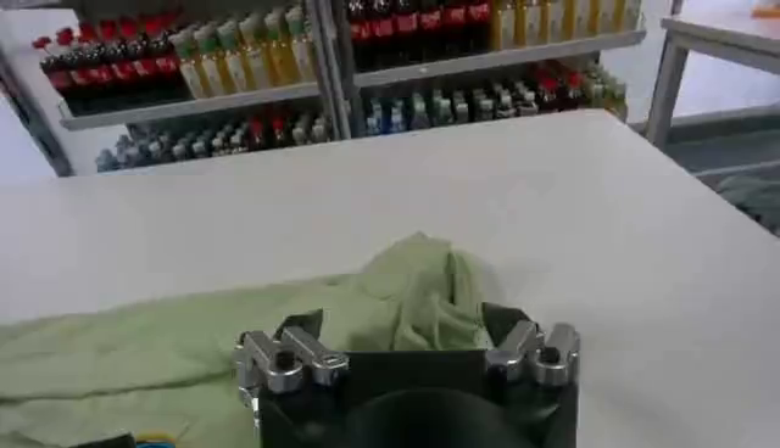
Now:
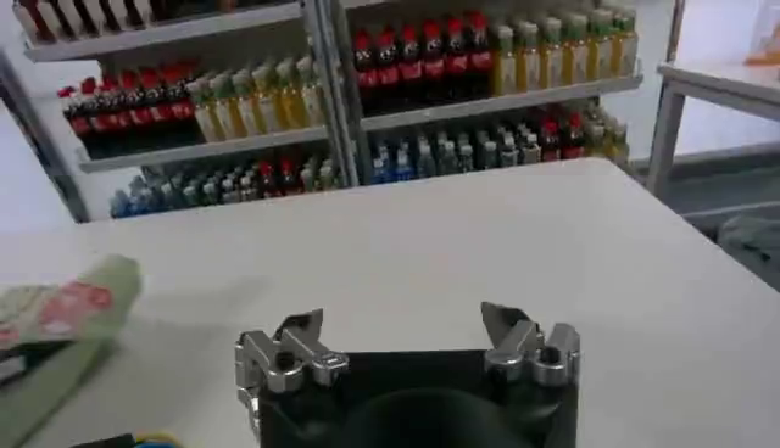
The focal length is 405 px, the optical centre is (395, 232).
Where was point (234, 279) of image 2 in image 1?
[226, 231]
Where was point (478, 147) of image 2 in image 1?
[474, 106]
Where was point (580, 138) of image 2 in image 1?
[579, 97]
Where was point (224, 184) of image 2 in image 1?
[214, 143]
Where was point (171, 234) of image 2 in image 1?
[159, 188]
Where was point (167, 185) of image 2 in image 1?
[155, 144]
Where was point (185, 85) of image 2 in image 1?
[169, 37]
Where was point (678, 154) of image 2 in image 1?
[675, 115]
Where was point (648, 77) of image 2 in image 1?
[652, 32]
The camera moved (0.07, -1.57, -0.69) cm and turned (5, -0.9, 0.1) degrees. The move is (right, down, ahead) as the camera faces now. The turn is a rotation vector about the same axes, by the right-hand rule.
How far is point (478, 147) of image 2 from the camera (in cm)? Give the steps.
In image 1: (474, 106)
Lens distortion: small
Corrected for the turn = (474, 106) rotated by (-5, 0.9, -0.1) degrees = (479, 143)
Shift in y = 143 - 147 = -4 px, too small to triangulate
Estimated depth: about 139.8 cm
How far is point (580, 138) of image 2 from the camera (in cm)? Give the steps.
In image 1: (579, 97)
Lens distortion: small
Corrected for the turn = (579, 97) rotated by (-5, 0.9, -0.1) degrees = (582, 134)
Shift in y = 134 - 138 = -4 px, too small to triangulate
Estimated depth: about 131.4 cm
